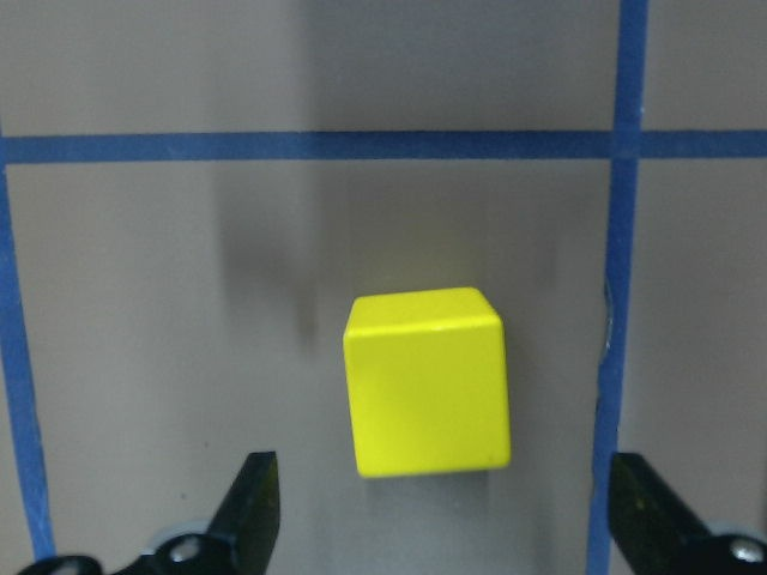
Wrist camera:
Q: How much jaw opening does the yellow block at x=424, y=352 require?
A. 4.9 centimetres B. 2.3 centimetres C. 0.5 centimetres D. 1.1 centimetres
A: A
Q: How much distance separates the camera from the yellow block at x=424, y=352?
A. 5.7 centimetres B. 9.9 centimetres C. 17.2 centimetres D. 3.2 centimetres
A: C
